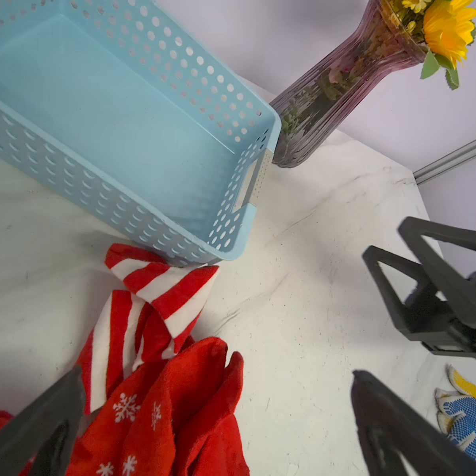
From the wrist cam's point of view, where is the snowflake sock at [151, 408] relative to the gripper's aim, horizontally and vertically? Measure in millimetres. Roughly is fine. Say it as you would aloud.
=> left by forty-nine millimetres, then down by ninety-nine millimetres
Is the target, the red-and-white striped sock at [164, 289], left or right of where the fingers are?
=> left
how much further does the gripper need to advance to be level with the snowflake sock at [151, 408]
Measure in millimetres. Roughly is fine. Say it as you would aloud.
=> fifty-three millimetres
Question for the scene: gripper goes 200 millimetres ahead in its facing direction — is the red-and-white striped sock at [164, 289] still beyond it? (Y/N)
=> N
